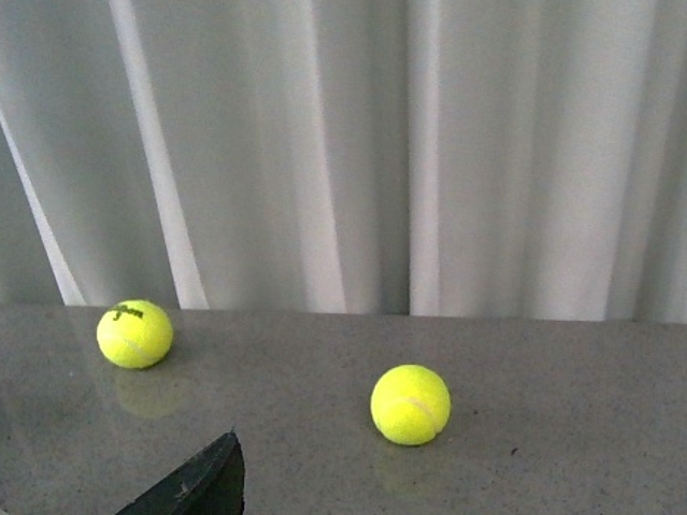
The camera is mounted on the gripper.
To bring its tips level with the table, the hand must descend 27.5 cm.
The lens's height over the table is 34.5 cm.
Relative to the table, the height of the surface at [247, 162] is 17.6 cm.
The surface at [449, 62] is 28.5 cm above the table.
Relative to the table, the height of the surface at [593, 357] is 0.0 cm.
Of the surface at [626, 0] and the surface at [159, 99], the surface at [159, 99] is lower.
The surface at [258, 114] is 22.8 cm above the table.
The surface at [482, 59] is 28.7 cm above the table.
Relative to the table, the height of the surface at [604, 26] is 31.8 cm.
